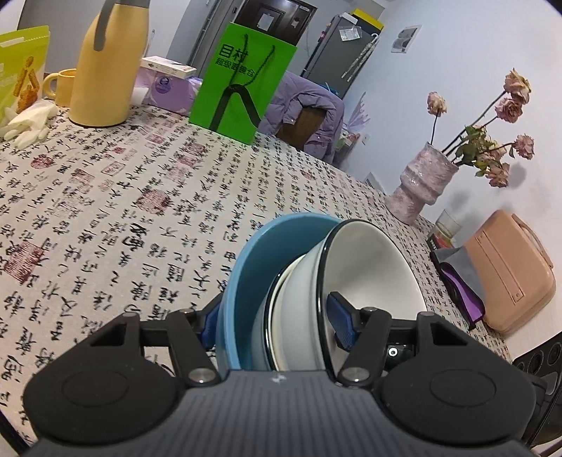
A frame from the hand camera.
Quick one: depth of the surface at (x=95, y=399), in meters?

0.040 meters

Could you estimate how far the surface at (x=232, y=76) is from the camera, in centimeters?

54.2 centimeters

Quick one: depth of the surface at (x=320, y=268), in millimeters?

117 millimeters

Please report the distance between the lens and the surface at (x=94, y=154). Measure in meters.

0.355 meters

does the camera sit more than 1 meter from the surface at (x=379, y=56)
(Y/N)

Y

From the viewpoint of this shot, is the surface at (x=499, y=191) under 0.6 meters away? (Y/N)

N

